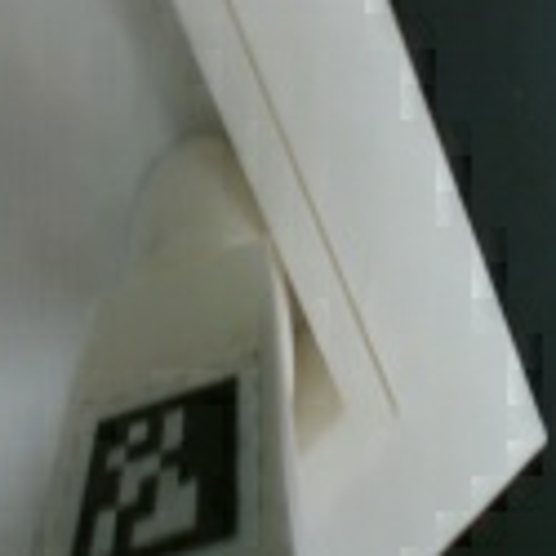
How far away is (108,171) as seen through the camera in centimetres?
14.5

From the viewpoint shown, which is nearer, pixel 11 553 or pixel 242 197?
pixel 242 197

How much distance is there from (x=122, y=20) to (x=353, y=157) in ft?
0.17

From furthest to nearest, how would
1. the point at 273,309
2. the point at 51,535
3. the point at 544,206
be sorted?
the point at 544,206
the point at 273,309
the point at 51,535

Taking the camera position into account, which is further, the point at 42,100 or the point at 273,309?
the point at 42,100

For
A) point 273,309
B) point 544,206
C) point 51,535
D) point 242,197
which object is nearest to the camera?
point 51,535

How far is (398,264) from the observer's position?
12.4cm

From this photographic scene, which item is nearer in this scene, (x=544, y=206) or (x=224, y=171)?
(x=224, y=171)

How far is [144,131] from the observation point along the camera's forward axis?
0.14 metres

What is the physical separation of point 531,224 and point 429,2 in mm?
37

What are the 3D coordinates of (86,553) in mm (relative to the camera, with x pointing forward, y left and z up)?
(79, 22, -18)

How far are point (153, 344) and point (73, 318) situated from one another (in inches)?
2.23

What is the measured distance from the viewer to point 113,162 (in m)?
0.14

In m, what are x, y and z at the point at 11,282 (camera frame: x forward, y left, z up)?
(0.150, 0.058, -0.001)

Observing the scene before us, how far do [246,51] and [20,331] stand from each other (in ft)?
0.23

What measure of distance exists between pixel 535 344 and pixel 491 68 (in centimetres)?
3.9

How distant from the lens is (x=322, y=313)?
12.5cm

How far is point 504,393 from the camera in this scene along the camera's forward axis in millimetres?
132

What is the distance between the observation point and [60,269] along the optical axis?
15.0 cm

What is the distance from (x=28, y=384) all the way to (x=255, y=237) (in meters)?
0.07

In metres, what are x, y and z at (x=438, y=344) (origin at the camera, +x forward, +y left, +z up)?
(0.128, -0.028, -0.007)

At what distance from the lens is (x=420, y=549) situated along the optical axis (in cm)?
13.9

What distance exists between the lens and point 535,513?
0.17 meters
